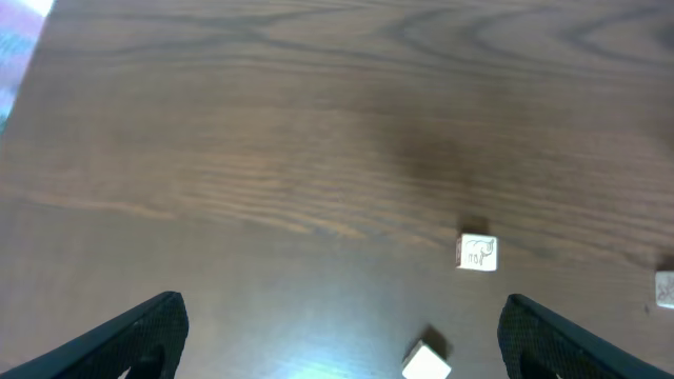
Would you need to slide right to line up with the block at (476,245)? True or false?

true

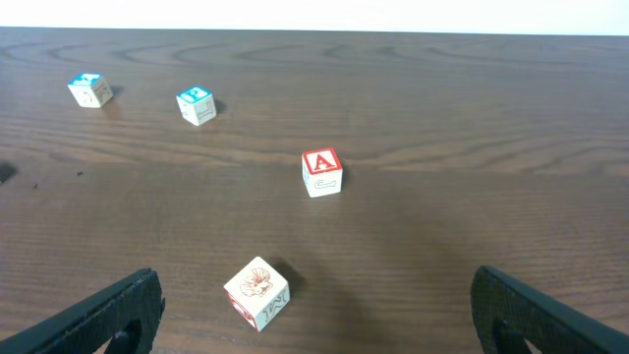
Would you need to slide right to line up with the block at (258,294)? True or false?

false

